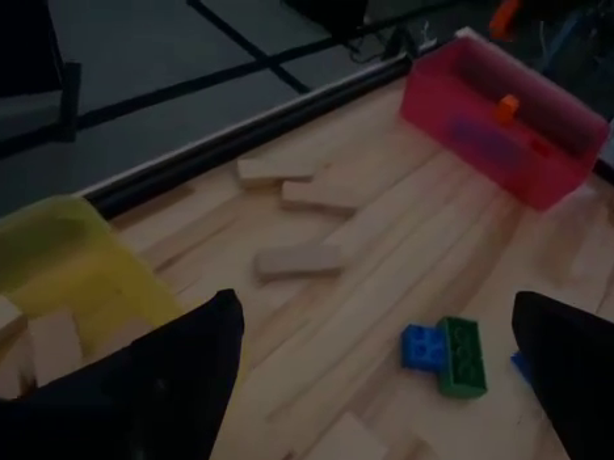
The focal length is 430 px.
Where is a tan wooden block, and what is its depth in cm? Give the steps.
Position in the image: (259, 172)
Opposite edges: (238, 172), (314, 172)
Size in pixels = 314 - 238 = 76 px
Actual size ≈ 7.8 cm
Distance = focal length * actual size / size in pixels = 430 * 7.8 / 76 = 44.1 cm
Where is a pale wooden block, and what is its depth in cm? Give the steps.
Position in the image: (329, 198)
Opposite edges: (282, 194), (359, 203)
Size in pixels = sqrt((359 - 282)^2 + (203 - 194)^2) = 78 px
Actual size ≈ 7.9 cm
Distance = focal length * actual size / size in pixels = 430 * 7.9 / 78 = 43.6 cm
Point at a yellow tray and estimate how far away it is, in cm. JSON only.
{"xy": [46, 257], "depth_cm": 30.9}
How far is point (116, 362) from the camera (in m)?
0.067
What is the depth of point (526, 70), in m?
0.631
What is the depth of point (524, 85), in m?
0.635
